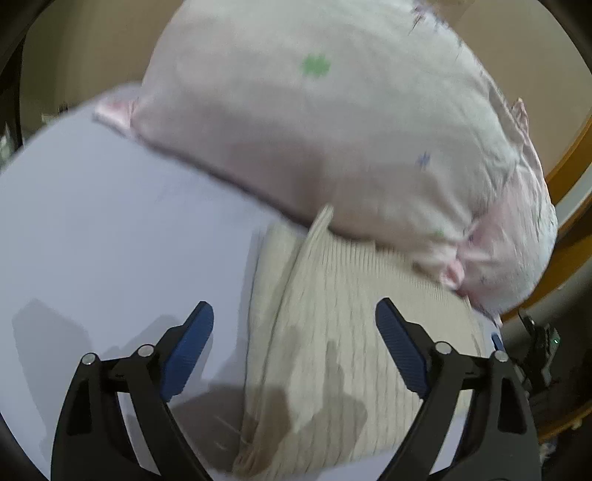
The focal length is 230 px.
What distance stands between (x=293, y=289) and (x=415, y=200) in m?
0.163

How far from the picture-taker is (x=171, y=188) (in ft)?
0.593

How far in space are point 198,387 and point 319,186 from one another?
191 mm

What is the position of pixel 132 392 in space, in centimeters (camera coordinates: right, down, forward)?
(-5.8, 5.4, 5.2)

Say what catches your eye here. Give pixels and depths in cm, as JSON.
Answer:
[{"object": "pale lavender bed sheet", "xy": [110, 222], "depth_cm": 13.4}, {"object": "cream knitted garment", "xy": [333, 333], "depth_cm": 17.7}]

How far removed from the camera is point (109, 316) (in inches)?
4.00

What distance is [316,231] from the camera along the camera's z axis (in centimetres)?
22.2

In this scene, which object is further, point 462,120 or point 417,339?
point 462,120

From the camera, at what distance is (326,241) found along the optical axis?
0.238 metres

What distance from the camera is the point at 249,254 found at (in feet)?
0.611

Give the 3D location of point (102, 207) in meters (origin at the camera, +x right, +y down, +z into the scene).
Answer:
(-0.156, -0.028, 0.135)

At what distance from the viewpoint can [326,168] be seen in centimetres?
19.7

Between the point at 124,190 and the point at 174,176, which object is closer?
the point at 124,190

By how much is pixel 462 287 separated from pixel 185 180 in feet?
1.638

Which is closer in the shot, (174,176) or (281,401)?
(281,401)

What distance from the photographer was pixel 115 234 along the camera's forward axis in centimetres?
13.2

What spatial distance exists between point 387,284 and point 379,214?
0.280ft

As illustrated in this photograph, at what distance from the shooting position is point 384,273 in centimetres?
26.0
